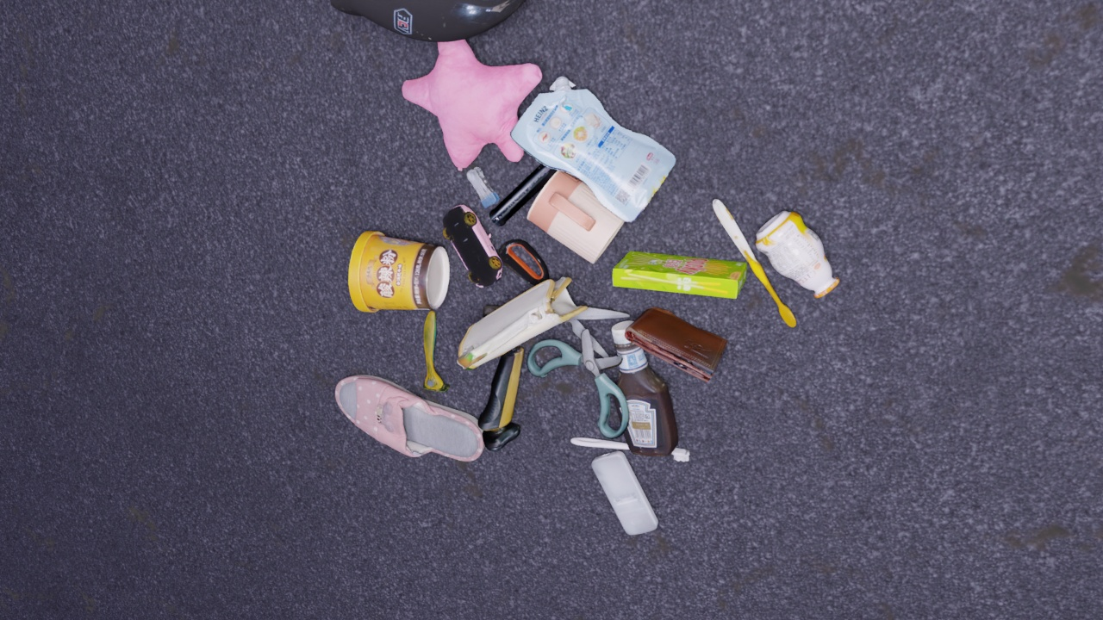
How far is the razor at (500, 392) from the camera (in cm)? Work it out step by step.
Opposite edges: (502, 355), (497, 450)
Actual size parallel to the image plane ≈ 14.3 cm
Size in pixels = √((502 − 497)² + (450 − 355)²) = 95 px
Focal length ≈ 790 px
Distance = focal length × actual size ÷ size in pixels = 790 × 14.3 ÷ 95 = 118.9 cm
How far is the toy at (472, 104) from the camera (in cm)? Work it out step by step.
Opposite edges: (403, 82), (540, 81)
Actual size parallel to the image plane ≈ 17.9 cm
Size in pixels = √((540 − 403)² + (82 − 81)²) = 137 px
Distance = focal length × actual size ÷ size in pixels = 790 × 17.9 ÷ 137 = 103.2 cm
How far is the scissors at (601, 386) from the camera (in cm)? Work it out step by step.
Opposite edges: (533, 345), (628, 425)
Actual size parallel to the image plane ≈ 17.6 cm
Size in pixels = √((628 − 533)² + (425 − 345)²) = 124 px
Distance = focal length × actual size ÷ size in pixels = 790 × 17.6 ÷ 124 = 112.1 cm
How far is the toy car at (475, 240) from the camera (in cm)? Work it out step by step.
Opposite edges: (451, 208), (495, 282)
Actual size parallel to the image plane ≈ 12.2 cm
Size in pixels = √((495 − 451)² + (282 − 208)²) = 86 px
Distance = focal length × actual size ÷ size in pixels = 790 × 12.2 ÷ 86 = 112.1 cm
